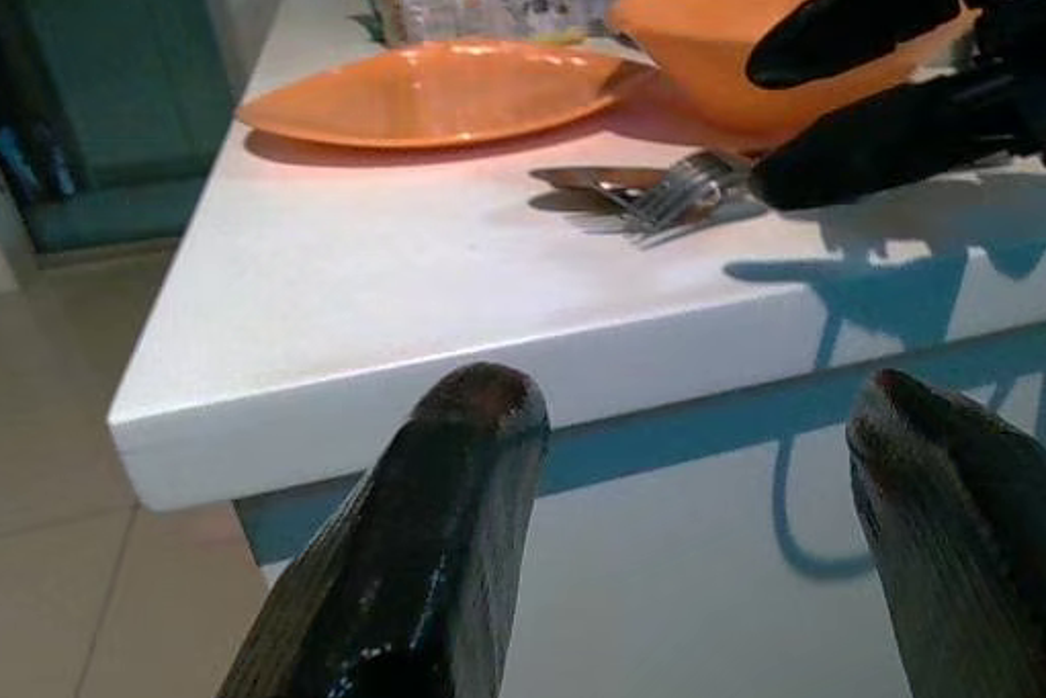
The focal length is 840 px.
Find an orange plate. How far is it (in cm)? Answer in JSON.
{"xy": [467, 91], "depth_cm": 51.4}
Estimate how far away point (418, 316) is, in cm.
26.5
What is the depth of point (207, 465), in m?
0.238
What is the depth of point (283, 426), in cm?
24.0
